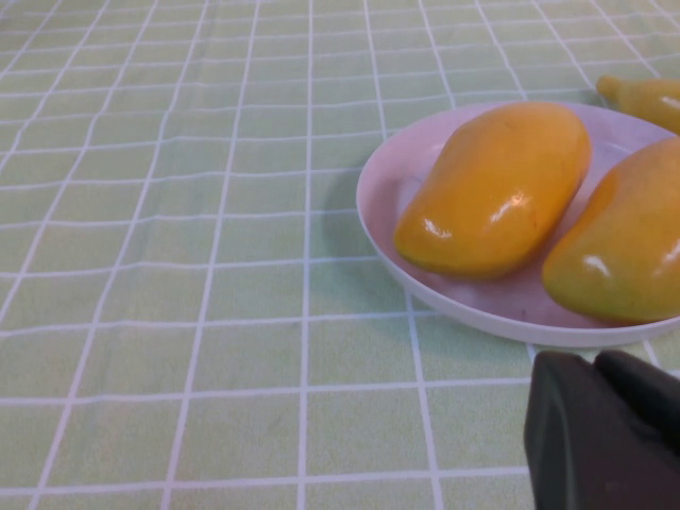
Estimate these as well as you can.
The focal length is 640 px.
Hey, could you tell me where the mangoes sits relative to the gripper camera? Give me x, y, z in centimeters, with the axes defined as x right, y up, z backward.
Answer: (6.8, 3.1, -27.7)
